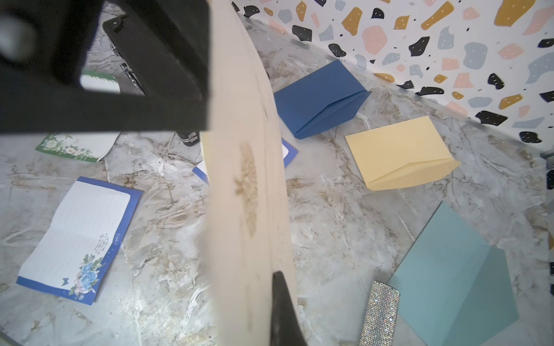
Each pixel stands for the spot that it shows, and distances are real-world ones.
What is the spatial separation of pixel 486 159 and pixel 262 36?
58.9 cm

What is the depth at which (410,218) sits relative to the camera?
0.374 metres

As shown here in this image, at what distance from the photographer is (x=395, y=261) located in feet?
1.138

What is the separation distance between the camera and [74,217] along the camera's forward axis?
0.326 m

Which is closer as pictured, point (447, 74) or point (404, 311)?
point (404, 311)

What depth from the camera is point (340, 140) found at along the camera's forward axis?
41.9cm

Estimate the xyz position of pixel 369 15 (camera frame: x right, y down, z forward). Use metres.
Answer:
(0.204, -0.309, 0.412)

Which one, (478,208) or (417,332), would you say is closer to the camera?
(417,332)

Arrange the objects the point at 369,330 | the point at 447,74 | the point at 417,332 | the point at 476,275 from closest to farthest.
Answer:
the point at 369,330
the point at 417,332
the point at 476,275
the point at 447,74

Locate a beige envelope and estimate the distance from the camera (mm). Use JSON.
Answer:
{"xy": [398, 150], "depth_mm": 419}

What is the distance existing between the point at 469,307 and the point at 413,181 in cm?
20.9

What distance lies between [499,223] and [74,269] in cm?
76.4

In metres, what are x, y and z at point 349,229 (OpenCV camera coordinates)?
(0.141, 0.100, 0.358)

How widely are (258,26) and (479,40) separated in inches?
18.64

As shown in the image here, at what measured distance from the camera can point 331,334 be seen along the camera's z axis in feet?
0.999

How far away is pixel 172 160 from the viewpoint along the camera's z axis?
0.374m

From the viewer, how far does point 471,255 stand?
359 millimetres

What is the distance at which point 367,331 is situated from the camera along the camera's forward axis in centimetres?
28.7
